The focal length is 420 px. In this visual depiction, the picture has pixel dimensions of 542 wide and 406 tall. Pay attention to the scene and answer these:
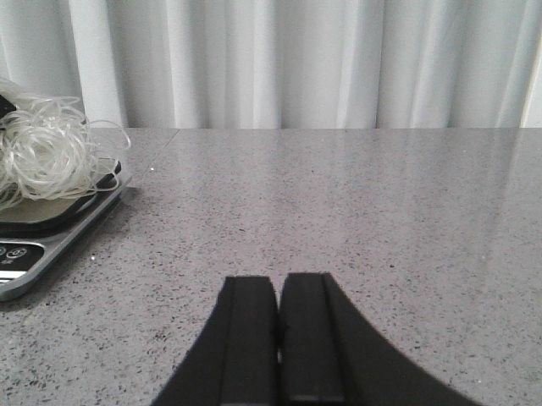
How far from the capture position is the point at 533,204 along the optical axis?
406 mm

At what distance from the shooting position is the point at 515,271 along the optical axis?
299mm

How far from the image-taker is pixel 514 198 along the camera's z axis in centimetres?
41.9

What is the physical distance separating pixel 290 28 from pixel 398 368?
0.650 meters

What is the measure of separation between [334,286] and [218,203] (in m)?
0.313

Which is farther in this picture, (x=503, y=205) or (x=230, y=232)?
(x=503, y=205)

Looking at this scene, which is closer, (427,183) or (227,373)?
(227,373)

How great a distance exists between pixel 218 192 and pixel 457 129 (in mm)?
442

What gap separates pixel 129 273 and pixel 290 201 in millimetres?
174

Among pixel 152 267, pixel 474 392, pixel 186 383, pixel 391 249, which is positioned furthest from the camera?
pixel 391 249

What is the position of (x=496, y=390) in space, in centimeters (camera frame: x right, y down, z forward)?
(11.1, 9.6, 20.4)

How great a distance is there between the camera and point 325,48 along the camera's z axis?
0.662 m

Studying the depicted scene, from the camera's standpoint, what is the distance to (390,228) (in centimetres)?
35.9

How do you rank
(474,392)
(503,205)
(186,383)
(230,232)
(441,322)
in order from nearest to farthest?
(186,383) < (474,392) < (441,322) < (230,232) < (503,205)

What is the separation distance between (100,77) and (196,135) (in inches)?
7.27

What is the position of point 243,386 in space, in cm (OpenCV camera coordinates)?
(-0.4, 3.2, 6.9)

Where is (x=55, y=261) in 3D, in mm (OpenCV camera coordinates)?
(-146, 47, 288)

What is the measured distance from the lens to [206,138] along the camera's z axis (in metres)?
0.624

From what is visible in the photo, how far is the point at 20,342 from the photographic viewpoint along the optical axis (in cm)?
23.2

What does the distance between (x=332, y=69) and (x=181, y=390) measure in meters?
0.659

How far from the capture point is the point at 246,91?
685 millimetres

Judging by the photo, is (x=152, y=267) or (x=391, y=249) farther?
(x=391, y=249)

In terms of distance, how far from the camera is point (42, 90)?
68.3 cm
